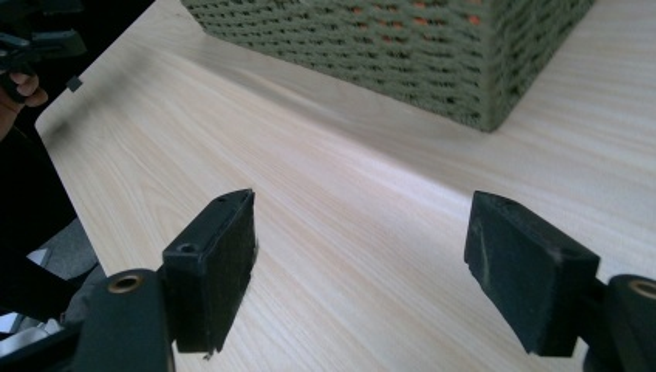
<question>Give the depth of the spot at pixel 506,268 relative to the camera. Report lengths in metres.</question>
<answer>Its depth is about 0.082 metres.</answer>
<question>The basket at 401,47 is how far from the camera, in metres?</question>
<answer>Roughly 0.192 metres.</answer>
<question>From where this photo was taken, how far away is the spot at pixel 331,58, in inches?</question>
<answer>The spot at pixel 331,58 sits about 10.2 inches away.</answer>
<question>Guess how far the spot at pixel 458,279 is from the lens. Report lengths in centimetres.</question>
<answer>About 17.0 centimetres.</answer>
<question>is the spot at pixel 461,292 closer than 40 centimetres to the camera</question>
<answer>Yes.</answer>
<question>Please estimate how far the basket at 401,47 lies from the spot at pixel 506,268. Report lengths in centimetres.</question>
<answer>14.8 centimetres</answer>
